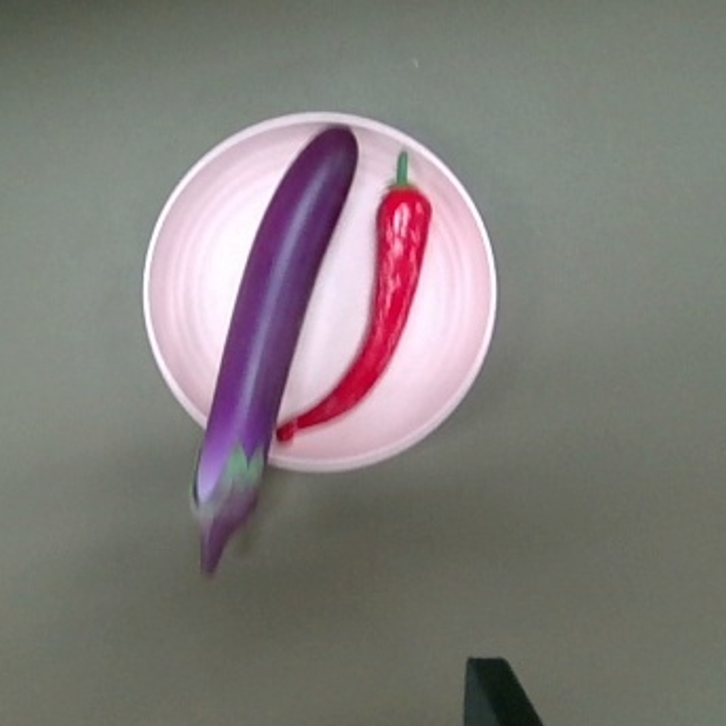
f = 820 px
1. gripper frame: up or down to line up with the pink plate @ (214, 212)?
up
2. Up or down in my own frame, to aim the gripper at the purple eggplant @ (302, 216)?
up
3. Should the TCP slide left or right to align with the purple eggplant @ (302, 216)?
right
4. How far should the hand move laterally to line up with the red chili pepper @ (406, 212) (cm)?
right 8.0 centimeters
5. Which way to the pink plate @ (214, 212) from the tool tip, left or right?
left
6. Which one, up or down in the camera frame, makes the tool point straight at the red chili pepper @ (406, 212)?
up
